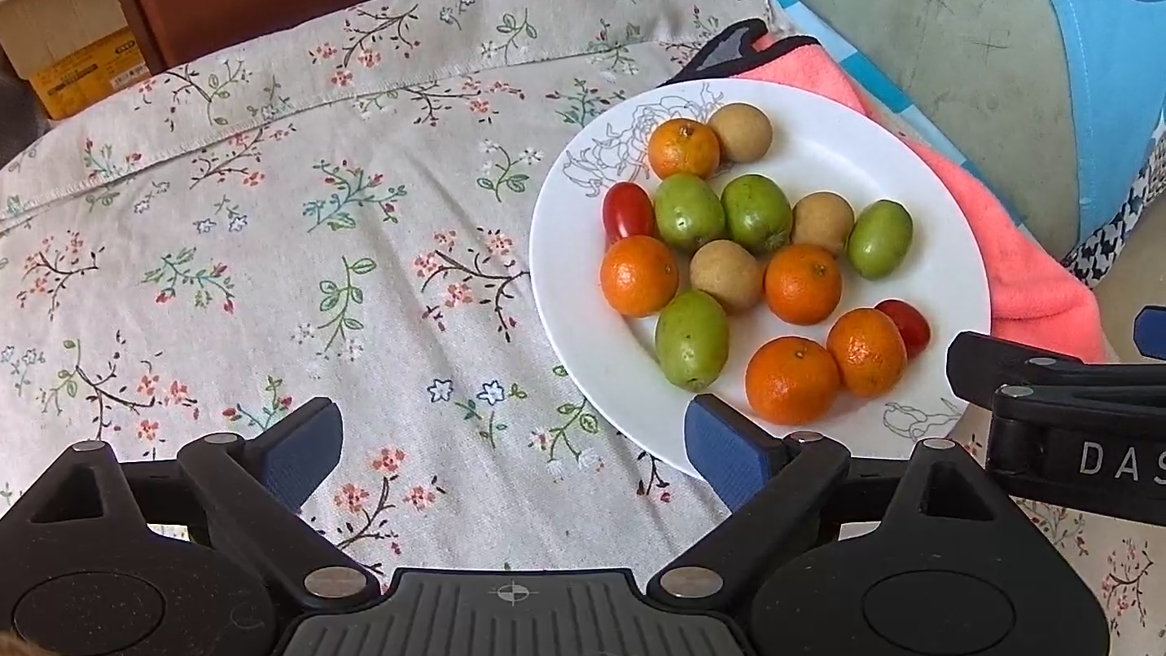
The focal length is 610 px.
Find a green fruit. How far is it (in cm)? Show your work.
Location: (693, 322)
Endpoints: (655, 341), (729, 341)
Apparent span = 729 - 655 = 74 px
Physical span: about 2.6 cm
Distance = focal length * physical span / apparent span = 610 * 2.6 / 74 = 21.4 cm
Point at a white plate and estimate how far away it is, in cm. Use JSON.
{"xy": [824, 145], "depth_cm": 26.8}
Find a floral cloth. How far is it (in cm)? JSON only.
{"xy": [304, 212], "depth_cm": 26.4}
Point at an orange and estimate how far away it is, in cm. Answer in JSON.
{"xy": [792, 377], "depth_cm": 18.5}
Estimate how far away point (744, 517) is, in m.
0.073
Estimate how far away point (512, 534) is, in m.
0.187
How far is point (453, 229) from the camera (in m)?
0.257
